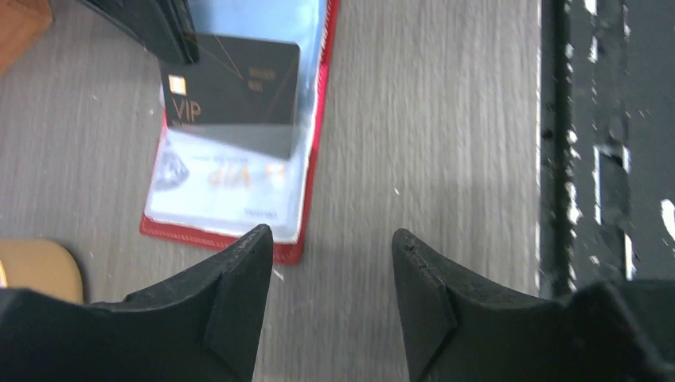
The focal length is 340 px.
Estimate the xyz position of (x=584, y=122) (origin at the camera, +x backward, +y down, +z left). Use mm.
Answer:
(-135, -28, -98)

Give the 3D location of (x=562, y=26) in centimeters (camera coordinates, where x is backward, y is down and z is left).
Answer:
(-14.2, -6.9, -9.4)

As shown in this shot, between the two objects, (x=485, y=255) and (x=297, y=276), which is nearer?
(x=485, y=255)

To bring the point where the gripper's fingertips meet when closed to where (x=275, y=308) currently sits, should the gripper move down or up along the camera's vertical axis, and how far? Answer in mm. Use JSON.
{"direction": "down", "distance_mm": 39}

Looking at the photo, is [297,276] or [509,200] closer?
[509,200]

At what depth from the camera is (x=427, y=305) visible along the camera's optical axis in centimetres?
9.3

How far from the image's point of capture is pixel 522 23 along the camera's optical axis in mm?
147

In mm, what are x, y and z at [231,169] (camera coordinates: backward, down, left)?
(-177, -12, 54)

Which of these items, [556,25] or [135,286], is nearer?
[556,25]

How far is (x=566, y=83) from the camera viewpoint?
0.14 m

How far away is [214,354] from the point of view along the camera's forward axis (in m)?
0.08

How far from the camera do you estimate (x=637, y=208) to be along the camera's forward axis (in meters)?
0.12

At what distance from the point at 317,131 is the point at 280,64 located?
0.116 ft

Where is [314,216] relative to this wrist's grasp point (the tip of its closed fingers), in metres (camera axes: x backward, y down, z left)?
(-0.019, -0.006, 0.009)

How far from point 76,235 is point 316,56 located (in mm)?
195

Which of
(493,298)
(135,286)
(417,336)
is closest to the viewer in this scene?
(493,298)

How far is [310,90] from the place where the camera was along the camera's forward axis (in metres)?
0.17

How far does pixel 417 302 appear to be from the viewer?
0.334 feet

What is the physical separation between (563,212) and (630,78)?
2.25 inches

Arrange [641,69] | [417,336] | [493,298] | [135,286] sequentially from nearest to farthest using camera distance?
[493,298], [417,336], [641,69], [135,286]

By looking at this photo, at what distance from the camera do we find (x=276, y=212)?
6.58 inches

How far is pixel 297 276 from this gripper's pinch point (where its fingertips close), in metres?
0.03

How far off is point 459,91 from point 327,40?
70 mm

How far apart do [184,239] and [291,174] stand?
70 millimetres

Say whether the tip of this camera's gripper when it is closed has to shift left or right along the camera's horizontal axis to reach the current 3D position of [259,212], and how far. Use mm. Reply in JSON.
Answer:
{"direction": "left", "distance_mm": 36}

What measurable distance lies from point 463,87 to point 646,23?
6.9cm

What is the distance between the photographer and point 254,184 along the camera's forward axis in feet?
0.56
